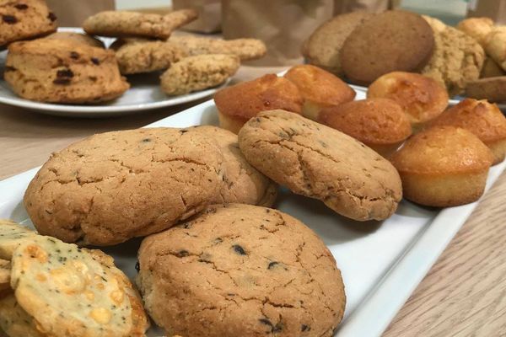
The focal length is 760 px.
- Euclidean the muffin @ <443, 167>–the cookie @ <125, 185>: 163 millimetres
- the cookie @ <125, 185> max extent: 82 millimetres
- width of the muffin @ <443, 167> in scene: 47 millimetres
